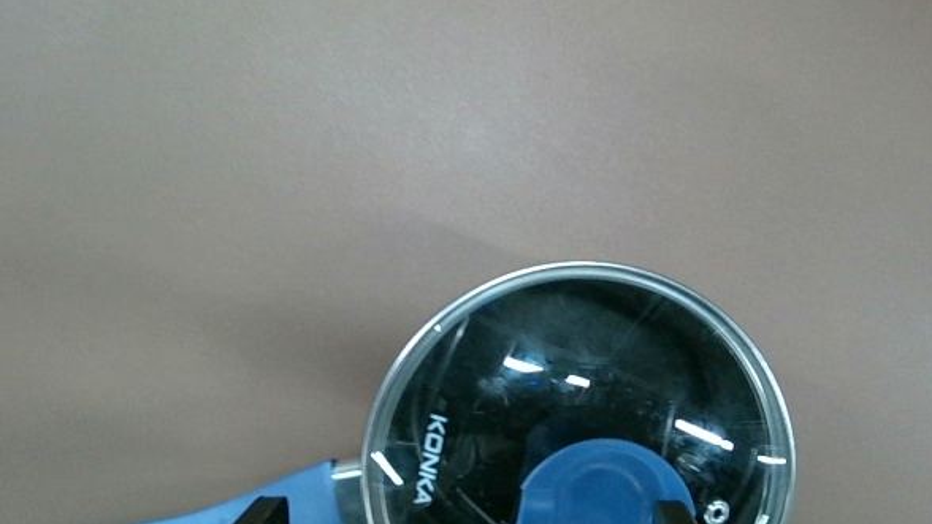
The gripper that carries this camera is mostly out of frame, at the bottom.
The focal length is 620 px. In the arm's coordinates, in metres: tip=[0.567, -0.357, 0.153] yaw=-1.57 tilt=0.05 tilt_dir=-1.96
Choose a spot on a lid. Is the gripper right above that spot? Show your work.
Lid: at (555, 358)
Where the gripper would land: (477, 420)
Gap right in the image ≈ 0.031 m
Gap up in the image ≈ 0.021 m
Image right, in the arm's axes = (cos(yaw), sin(yaw)) = (cos(-1.57), sin(-1.57)) = (0.001, -1.000)
Image up, in the arm's axes = (-sin(yaw), cos(yaw)) = (1.000, 0.001)
Move = gap right × image right + gap up × image up = 0.031 × (0.001, -1.000) + 0.021 × (1.000, 0.001) = (0.021, -0.031) m
Goal = tip + move = (0.567, -0.357) + (0.021, -0.031) = (0.588, -0.388) m
Length of the move = √(0.021² + (-0.031)²) = 0.037 m
Lined up (within 0.02 m)? 0.037 ≥ 0.02, so no
